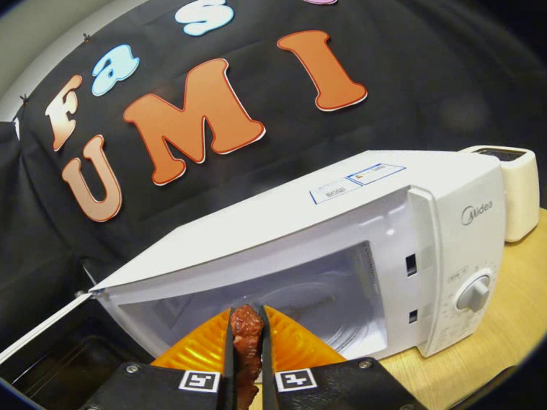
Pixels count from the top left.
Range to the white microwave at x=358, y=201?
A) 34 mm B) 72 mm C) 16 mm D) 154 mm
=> D
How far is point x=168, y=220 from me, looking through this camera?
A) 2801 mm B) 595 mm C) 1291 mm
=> B
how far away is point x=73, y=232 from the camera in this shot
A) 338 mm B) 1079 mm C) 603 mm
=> C
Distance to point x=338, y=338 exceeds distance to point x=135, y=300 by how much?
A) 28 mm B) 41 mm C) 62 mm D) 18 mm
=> C
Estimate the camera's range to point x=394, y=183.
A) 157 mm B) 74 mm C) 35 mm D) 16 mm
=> A
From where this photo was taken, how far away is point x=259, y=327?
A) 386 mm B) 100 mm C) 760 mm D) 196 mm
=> B
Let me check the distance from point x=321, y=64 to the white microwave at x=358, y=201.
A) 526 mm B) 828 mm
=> A
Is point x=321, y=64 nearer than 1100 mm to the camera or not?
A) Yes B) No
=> A
